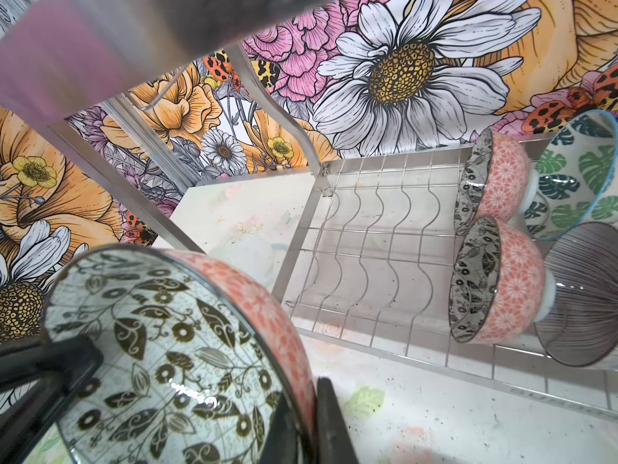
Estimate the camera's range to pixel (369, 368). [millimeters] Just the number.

317

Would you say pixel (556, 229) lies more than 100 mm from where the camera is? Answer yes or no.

yes

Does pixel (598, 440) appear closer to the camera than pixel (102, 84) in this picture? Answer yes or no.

no

